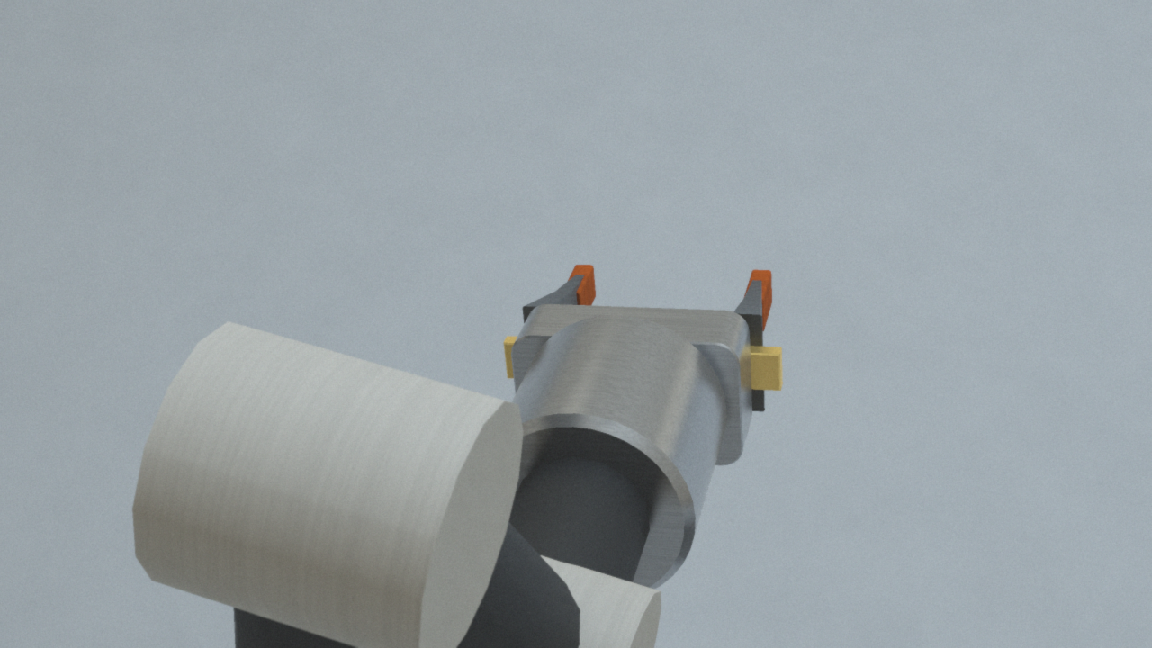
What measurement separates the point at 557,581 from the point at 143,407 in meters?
0.71

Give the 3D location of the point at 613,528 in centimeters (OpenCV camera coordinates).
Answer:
(1.1, 6.0, 52.3)

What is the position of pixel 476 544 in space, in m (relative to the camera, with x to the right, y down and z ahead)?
(-0.020, 0.045, 0.363)

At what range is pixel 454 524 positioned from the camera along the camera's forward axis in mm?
341

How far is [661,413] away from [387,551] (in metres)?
0.23

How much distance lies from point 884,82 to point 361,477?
3.546 ft

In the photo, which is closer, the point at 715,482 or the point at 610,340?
the point at 610,340

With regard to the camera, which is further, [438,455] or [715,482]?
[715,482]

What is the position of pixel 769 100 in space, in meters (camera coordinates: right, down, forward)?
(0.147, -0.169, 1.341)

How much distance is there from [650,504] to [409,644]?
0.21m

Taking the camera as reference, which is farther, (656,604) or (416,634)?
(656,604)

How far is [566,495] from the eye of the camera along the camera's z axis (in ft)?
1.73

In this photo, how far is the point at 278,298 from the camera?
46.71 inches

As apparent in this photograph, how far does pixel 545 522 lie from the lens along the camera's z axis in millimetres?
515

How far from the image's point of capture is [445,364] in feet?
3.77

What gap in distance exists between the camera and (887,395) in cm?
114.1

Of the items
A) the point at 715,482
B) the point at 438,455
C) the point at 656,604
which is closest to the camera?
the point at 438,455

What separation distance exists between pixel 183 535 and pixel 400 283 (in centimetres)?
85.8

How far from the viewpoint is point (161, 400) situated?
3.685ft

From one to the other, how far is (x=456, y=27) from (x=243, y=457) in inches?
42.65

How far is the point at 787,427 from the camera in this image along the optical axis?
1.12m

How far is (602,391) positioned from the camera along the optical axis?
553 mm

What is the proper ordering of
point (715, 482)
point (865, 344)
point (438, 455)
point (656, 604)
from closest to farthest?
point (438, 455)
point (656, 604)
point (715, 482)
point (865, 344)
